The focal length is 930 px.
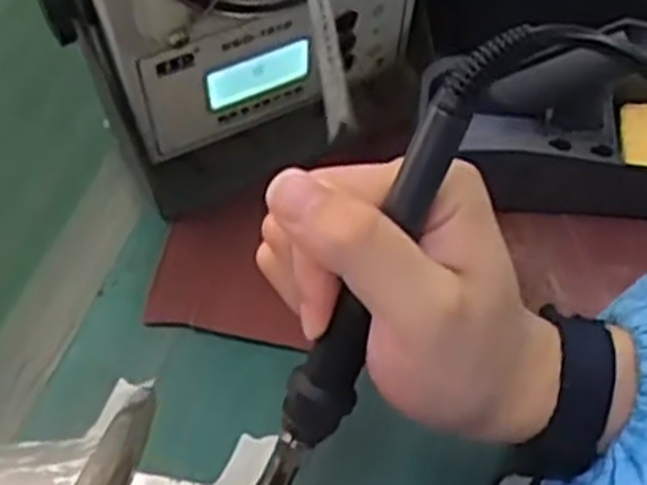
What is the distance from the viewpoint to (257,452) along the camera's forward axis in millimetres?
382

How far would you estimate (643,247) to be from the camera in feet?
1.41

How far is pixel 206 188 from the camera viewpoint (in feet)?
1.56

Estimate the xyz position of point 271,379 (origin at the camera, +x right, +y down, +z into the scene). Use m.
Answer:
(-0.022, 0.060, 0.407)

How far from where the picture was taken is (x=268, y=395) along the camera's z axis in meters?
0.41

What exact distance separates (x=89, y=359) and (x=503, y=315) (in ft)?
0.72

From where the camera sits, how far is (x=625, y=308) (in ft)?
1.08

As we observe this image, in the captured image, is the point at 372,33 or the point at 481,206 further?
the point at 372,33

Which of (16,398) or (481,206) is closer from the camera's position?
(481,206)

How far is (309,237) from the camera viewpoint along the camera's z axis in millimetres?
264

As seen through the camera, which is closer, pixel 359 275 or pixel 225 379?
pixel 359 275

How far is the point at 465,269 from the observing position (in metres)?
0.27

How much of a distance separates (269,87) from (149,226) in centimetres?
9.1

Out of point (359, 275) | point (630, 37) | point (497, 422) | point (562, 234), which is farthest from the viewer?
point (562, 234)

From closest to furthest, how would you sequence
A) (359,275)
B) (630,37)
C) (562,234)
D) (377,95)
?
1. (359,275)
2. (630,37)
3. (562,234)
4. (377,95)

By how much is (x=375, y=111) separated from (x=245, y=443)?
0.20m

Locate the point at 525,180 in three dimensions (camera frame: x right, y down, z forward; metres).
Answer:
(0.097, -0.030, 0.439)

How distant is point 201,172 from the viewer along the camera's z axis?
18.89 inches

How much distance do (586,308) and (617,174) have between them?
0.07 meters

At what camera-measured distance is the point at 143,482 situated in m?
0.37

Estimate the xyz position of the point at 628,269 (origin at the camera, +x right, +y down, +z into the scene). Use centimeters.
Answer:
(14.5, 1.3, 42.6)

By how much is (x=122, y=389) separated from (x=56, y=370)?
1.57 inches

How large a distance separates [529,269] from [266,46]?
0.16 metres
